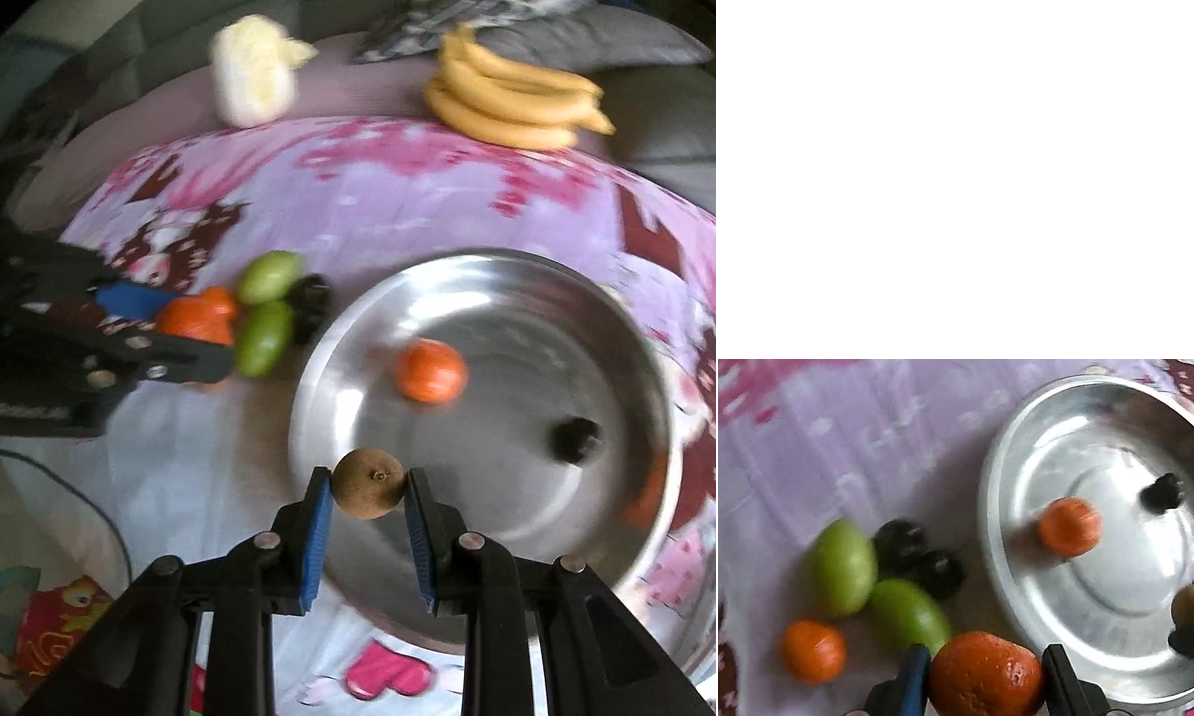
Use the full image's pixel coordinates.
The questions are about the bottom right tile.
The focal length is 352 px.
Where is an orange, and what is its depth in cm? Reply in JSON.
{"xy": [984, 684], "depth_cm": 9.6}
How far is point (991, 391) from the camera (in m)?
0.237
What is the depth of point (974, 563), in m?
0.208
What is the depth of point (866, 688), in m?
0.181
